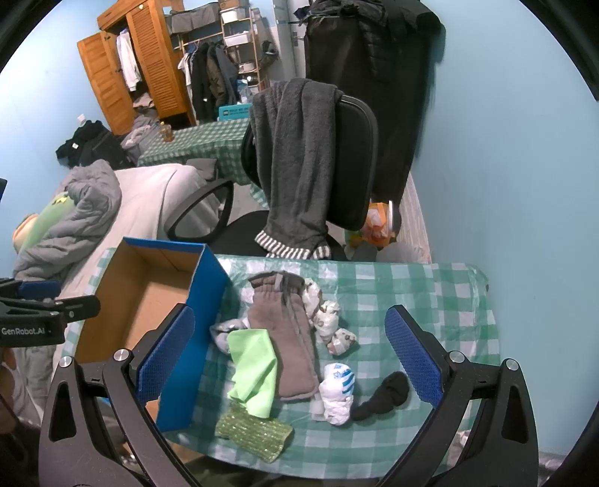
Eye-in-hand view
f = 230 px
**So which is further, the office chair seen at <337, 169> or the black sock seen at <386, 395>? Format: JSON**
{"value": "office chair"}

**Please determine how far apart the black sock seen at <386, 395> and the green sparkly cloth seen at <254, 435> are. Give it in cm. Format: JSON**
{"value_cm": 20.1}

**distance from camera to the grey sock seen at <224, 332>? Give it in cm. Format: JSON**
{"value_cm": 34.0}

**Report the point-to-point distance between the patterned white sock seen at <330, 318> and the brown sock seen at <288, 337>. Give it in cm. Format: JSON**
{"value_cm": 6.9}

**please estimate depth for the spot at pixel <375, 220>
Give it in cm. Format: JSON**
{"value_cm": 92.5}

